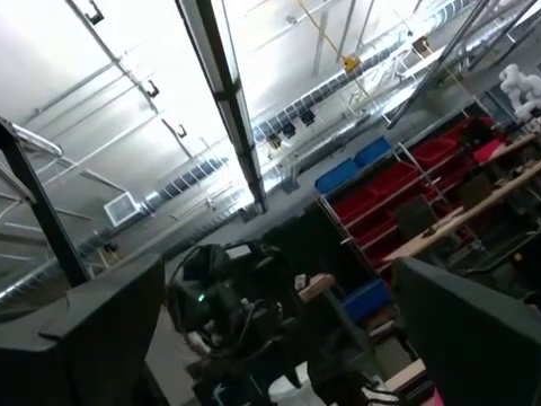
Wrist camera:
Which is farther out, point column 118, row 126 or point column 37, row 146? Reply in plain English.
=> Point column 118, row 126 lies farther out.
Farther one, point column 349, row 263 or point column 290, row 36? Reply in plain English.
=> That's point column 349, row 263.
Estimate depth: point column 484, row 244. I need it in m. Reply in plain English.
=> It's 4.07 metres away.
